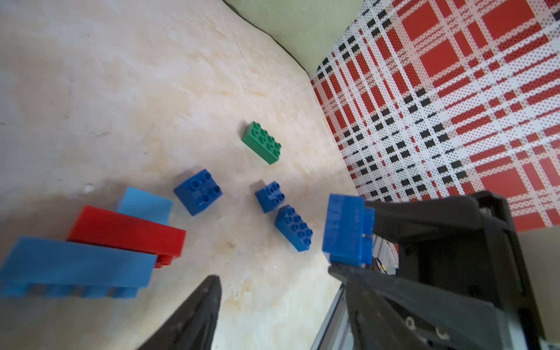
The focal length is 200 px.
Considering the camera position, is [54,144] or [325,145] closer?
[54,144]

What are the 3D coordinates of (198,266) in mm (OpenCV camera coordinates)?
(-79, 82, 185)

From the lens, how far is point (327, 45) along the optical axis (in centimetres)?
60.0

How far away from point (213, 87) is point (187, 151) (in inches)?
4.72

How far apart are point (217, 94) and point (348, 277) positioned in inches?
11.07

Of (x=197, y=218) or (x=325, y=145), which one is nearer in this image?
(x=197, y=218)

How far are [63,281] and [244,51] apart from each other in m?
0.414

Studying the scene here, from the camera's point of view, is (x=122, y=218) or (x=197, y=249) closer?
(x=122, y=218)

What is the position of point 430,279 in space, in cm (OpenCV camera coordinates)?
(10.6, 7.1, 14.0)

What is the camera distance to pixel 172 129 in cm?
21.5

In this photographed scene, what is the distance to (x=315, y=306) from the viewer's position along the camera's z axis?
0.287 meters

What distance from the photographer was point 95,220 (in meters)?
0.119

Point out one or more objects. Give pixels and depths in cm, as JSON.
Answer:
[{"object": "blue square brick", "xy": [346, 230], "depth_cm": 10.4}, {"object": "long blue brick", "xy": [293, 229], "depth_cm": 28.1}]

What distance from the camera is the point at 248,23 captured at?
0.460 metres

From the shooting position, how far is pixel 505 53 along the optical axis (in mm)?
489

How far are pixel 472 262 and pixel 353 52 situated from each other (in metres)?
0.711

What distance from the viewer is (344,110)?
70.6 cm

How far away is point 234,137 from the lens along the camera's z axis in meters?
0.286
